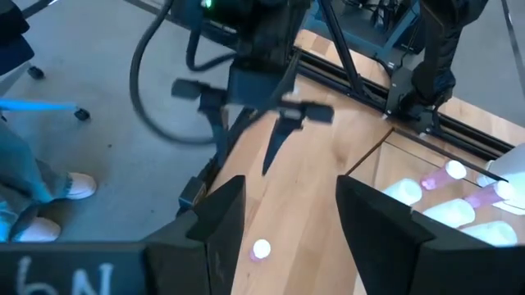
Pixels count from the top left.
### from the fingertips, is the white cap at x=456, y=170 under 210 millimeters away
No.

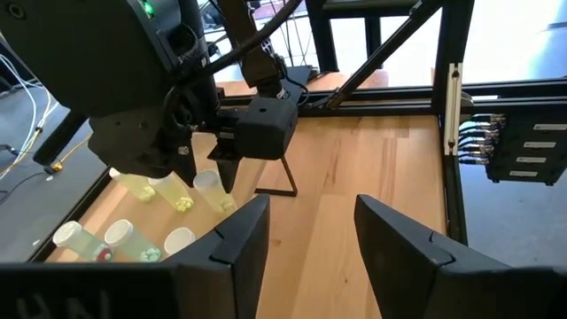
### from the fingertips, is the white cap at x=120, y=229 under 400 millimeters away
Yes.

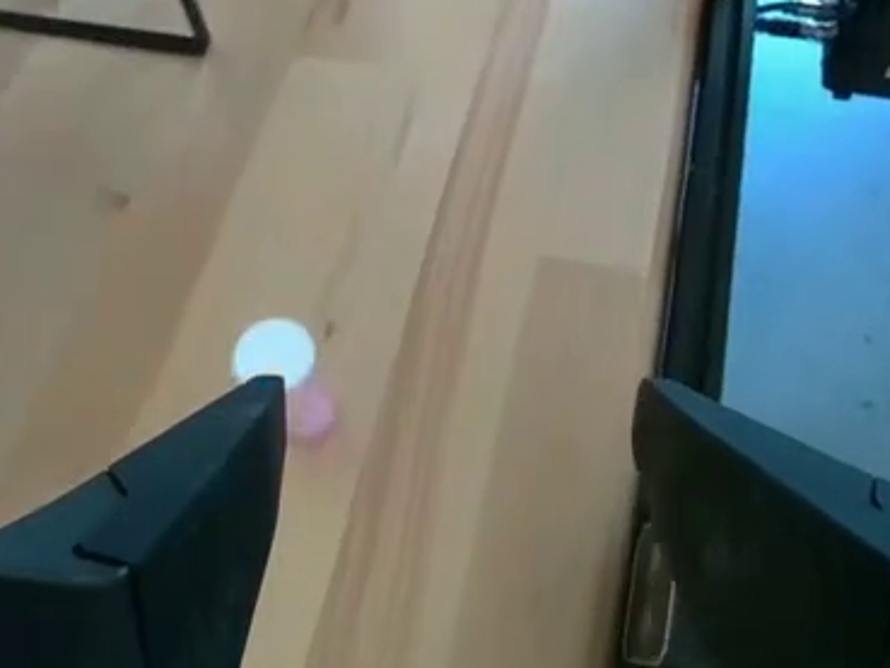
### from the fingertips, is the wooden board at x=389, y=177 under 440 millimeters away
Yes.

